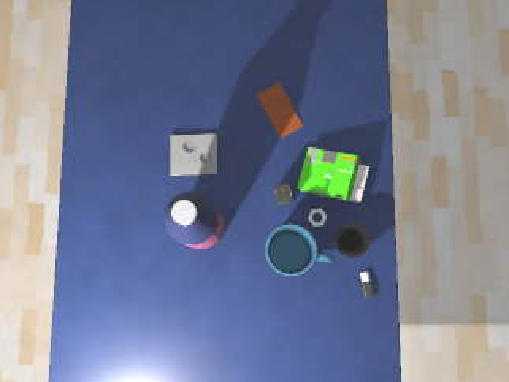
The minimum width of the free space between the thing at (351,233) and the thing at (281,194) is 81 mm.
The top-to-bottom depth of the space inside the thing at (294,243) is 84 mm.
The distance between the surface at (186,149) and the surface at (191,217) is 254 mm.
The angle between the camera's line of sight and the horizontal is 82 deg.
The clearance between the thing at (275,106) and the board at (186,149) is 86 mm.
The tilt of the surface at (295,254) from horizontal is 1 deg.
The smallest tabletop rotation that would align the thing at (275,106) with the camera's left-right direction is 61 deg.
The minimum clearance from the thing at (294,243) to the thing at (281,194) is 39 mm.
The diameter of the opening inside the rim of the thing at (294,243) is 66 mm.
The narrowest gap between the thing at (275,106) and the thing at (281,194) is 82 mm.
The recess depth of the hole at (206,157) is 8 mm.
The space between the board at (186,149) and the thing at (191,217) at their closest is 47 mm.
